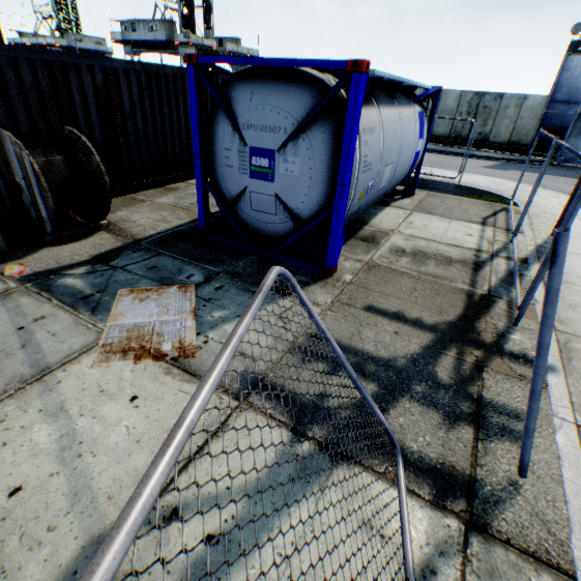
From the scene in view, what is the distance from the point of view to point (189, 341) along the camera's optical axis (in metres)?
3.96

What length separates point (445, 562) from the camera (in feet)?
7.29

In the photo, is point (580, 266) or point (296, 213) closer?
point (296, 213)

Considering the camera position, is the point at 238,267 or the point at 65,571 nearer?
the point at 65,571

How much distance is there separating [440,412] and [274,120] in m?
4.51

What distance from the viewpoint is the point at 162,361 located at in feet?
11.9

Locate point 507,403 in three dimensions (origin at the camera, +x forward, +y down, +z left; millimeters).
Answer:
(3474, 1181, -2272)

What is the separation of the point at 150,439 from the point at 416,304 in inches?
156

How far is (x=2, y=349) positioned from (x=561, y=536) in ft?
17.7

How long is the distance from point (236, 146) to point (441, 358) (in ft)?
14.6

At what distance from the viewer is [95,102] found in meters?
7.49

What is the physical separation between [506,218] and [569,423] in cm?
765

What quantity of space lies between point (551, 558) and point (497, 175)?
17780 mm

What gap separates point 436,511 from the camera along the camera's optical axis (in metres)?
2.50

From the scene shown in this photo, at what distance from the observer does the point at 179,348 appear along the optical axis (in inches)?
151

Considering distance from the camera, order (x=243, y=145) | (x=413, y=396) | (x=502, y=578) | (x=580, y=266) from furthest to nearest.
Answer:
(x=580, y=266) → (x=243, y=145) → (x=413, y=396) → (x=502, y=578)

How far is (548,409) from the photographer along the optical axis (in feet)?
11.3

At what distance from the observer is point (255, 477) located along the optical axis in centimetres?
261

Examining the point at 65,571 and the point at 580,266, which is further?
the point at 580,266

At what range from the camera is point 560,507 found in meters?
2.59

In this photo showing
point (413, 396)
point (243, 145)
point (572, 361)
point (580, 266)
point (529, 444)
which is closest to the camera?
point (529, 444)

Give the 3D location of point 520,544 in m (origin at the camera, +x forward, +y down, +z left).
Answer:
(2.35, 1.80, -1.63)

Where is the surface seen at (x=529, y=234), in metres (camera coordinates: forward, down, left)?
(8.24, -1.38, -5.90)
